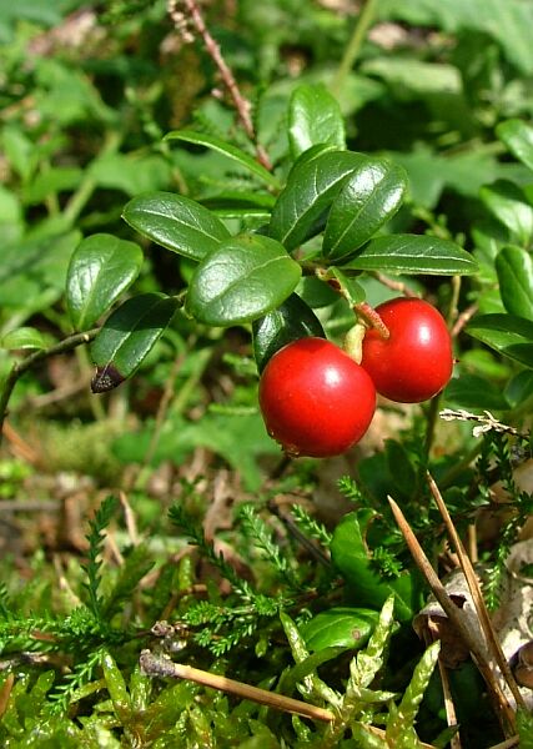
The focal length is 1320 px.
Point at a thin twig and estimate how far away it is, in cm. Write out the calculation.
Position in the image: (456, 619)
Endpoints: (388, 497), (513, 732)
Size in the image = √((513 − 388)² + (732 − 497)²) = 266 px
Physical size ≈ 2.3 cm
Depth = focal length × physical size ÷ size in the image = 1320 × 2.3 ÷ 266 = 11.4 cm
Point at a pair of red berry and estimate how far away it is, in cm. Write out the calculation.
Position in the image: (345, 386)
Endpoints: (265, 423), (447, 331)
Size in the image = √((447 − 265)² + (423 − 331)²) = 204 px
Physical size ≈ 1.6 cm
Depth = focal length × physical size ÷ size in the image = 1320 × 1.6 ÷ 204 = 10.4 cm
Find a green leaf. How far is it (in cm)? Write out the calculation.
Position in the image: (413, 256)
Endpoints: (351, 257), (474, 260)
Size in the image = √((474 − 351)² + (260 − 257)²) = 123 px
Physical size ≈ 1.0 cm
Depth = focal length × physical size ÷ size in the image = 1320 × 1.0 ÷ 123 = 10.7 cm
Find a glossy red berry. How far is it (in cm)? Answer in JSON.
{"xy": [316, 398], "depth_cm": 9.9}
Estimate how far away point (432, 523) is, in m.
0.123
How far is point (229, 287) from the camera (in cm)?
10.0
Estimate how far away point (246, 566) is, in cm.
14.9
